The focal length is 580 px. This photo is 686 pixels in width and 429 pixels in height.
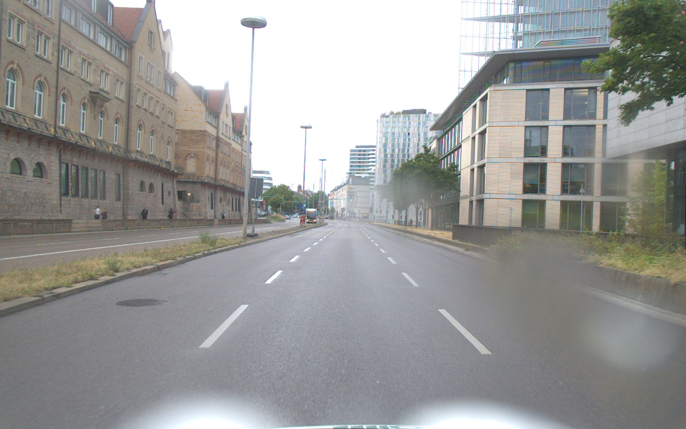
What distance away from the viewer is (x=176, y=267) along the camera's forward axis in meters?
16.4

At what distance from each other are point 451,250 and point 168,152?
162ft

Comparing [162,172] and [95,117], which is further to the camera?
[162,172]

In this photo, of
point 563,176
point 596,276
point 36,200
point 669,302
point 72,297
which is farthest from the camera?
point 563,176

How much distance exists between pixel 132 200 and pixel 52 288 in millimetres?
46226

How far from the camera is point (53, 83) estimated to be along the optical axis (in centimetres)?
4061

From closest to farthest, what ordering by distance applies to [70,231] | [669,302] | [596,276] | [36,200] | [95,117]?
[669,302] → [596,276] → [70,231] → [36,200] → [95,117]

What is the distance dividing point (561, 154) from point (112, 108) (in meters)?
43.4

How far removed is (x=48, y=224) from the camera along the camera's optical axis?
3265 centimetres

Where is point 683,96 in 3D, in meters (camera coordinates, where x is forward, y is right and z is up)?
(16.16, 9.37, 3.06)

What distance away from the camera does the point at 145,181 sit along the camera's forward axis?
188 feet

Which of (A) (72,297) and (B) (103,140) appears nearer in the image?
(A) (72,297)

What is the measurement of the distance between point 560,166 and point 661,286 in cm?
5230

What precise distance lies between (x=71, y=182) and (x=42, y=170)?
3741 millimetres

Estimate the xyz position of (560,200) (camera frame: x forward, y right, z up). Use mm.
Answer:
(59058, 21724, 1038)

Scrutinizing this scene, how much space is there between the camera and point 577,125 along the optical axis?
194ft

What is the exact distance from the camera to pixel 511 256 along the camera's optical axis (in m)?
18.3

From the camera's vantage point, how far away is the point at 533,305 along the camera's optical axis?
32.7 feet

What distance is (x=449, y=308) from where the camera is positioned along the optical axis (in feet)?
31.2

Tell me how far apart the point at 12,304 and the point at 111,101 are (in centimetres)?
4389

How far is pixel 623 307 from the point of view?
9.81m

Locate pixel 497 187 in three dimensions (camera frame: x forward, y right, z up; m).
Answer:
(61.21, 15.83, 2.43)

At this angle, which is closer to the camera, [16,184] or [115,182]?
[16,184]
